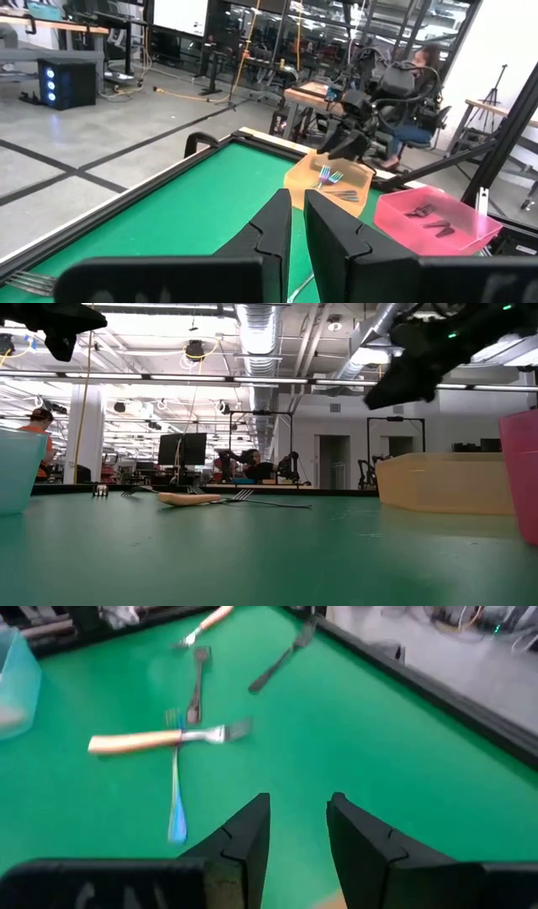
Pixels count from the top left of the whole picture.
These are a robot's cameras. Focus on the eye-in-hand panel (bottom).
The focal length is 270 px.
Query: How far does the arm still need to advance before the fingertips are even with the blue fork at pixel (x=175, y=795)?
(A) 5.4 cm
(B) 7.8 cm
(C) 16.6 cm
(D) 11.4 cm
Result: C
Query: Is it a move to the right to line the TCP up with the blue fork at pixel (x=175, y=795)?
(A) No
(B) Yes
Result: A
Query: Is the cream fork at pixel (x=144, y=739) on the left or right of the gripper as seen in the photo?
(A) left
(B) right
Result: A
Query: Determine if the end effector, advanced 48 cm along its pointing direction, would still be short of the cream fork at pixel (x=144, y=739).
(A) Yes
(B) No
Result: B
